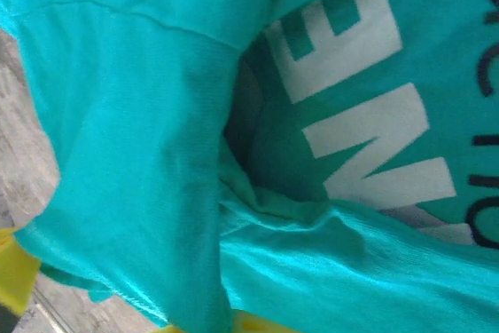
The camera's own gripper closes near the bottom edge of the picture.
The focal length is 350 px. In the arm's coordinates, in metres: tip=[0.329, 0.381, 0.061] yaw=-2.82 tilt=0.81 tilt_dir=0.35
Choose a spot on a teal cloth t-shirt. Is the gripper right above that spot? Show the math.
Teal cloth t-shirt: pixel (131, 65)
Spot straight below the gripper: (296, 268)
Error right in the picture ≈ -0.043 m
Error up in the picture ≈ 0.063 m
Picture right, in the arm's axes = (cos(yaw), sin(yaw)) = (cos(-2.82), sin(-2.82)) = (-0.949, -0.316)
Picture up, in the arm's axes = (-sin(yaw), cos(yaw)) = (0.316, -0.949)
Move = error right · picture right + error up · picture up = -0.043 · (-0.949, -0.316) + 0.063 · (0.316, -0.949) = (0.061, -0.046) m
Target = tip + move = (0.329, 0.381) + (0.061, -0.046) = (0.390, 0.335) m
Length of the move = √(0.061² + (-0.046)²) = 0.076 m
Lined up (within 0.02 m)? 0.076 ≥ 0.02, so no
